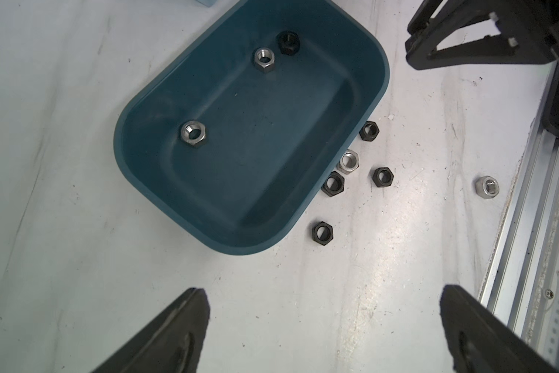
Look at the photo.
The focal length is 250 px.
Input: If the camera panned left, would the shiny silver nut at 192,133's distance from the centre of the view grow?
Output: no
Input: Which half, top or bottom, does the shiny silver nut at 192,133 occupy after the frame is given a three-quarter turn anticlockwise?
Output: top
